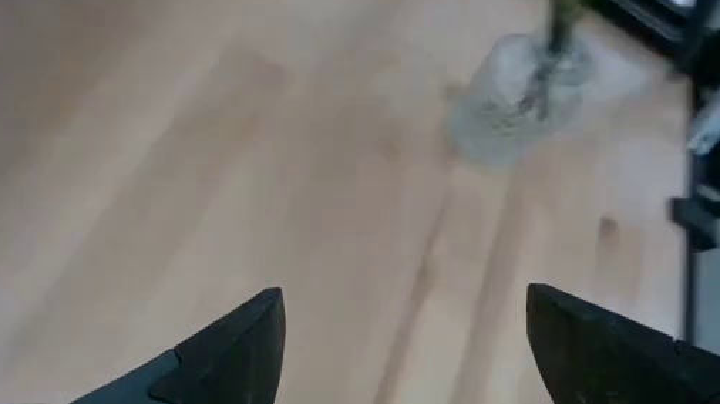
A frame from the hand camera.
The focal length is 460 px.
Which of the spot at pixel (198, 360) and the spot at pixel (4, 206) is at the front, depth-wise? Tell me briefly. Should be the spot at pixel (198, 360).
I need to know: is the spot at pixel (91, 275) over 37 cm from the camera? nope
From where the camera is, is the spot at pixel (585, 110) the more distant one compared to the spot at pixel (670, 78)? nope
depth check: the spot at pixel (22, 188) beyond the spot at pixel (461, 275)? nope
